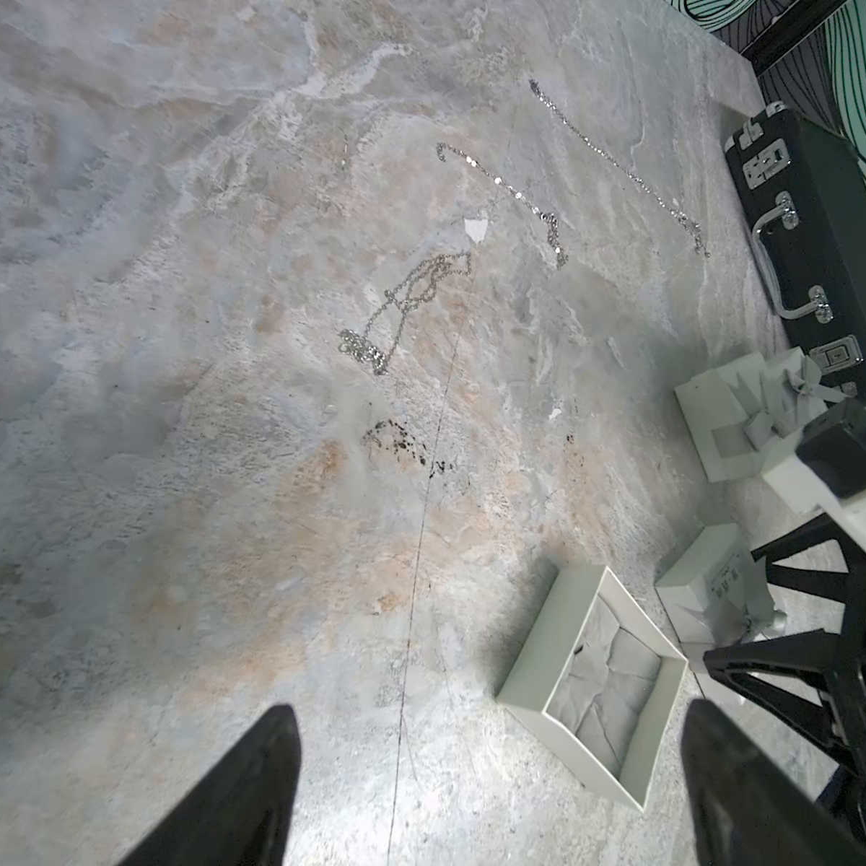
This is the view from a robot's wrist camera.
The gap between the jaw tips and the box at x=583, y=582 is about 15.8 centimeters.
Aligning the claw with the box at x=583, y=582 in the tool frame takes 4.7 centimeters to the right and 8.2 centimeters down.
